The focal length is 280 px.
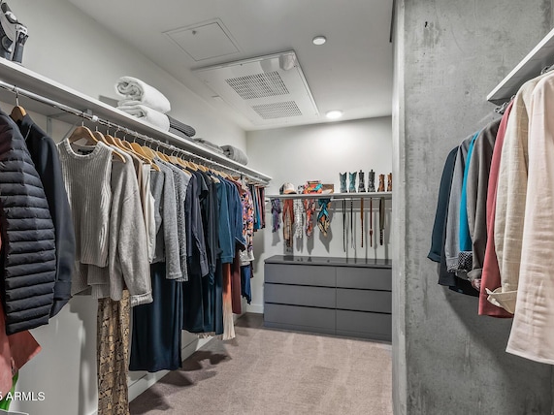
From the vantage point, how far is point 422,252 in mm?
1319

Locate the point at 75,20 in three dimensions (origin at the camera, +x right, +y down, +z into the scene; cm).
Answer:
(-118, -109, 166)

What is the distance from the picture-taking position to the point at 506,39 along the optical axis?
125 cm

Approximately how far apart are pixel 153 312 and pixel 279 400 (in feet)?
3.61

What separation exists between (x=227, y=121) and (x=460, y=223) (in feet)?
9.75

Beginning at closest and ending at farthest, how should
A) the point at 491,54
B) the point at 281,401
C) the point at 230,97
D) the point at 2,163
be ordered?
the point at 2,163
the point at 491,54
the point at 281,401
the point at 230,97

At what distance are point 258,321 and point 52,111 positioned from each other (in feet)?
9.89

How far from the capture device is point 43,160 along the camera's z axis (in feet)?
3.41

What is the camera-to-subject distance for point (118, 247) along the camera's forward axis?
4.15ft

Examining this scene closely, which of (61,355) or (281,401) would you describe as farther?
(281,401)

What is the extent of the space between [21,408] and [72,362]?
257 millimetres

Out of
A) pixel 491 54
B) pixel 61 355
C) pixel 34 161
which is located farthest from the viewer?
pixel 61 355

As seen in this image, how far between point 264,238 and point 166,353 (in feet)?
7.88

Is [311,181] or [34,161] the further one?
[311,181]

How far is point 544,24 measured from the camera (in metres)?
1.22

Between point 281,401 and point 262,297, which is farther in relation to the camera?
point 262,297

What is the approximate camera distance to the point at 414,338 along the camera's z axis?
1308 millimetres

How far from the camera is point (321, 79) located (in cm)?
247

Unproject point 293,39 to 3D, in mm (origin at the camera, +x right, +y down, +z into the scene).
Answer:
(118, -1174, 1930)

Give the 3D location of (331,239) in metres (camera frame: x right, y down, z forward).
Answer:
(0.73, 0.43, 3.65)

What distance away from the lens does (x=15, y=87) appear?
3.45ft

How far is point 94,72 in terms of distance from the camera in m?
1.78

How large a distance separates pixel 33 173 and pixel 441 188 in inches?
62.2
